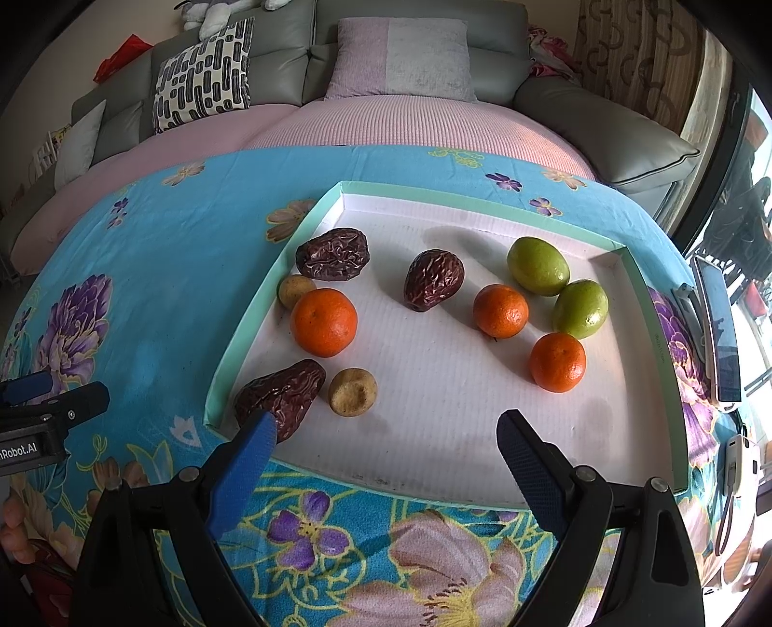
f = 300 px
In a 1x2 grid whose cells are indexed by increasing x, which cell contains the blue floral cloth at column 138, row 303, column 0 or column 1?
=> column 0
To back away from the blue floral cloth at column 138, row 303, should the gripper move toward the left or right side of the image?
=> right
